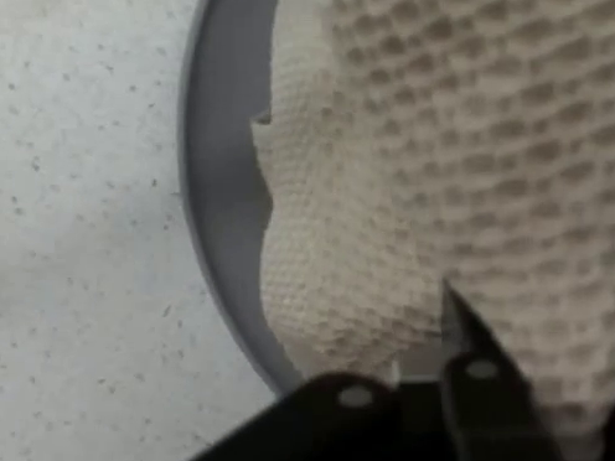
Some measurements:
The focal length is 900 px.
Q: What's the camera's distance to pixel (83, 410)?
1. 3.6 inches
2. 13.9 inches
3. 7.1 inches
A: 2
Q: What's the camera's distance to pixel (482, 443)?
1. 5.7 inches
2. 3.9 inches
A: 2
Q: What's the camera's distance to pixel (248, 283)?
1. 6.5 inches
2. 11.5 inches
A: 2
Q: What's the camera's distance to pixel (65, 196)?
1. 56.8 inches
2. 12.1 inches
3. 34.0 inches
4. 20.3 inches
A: 2
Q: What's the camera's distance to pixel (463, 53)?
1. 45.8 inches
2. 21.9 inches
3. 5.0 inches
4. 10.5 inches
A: 3
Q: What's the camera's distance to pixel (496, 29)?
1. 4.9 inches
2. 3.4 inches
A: 1
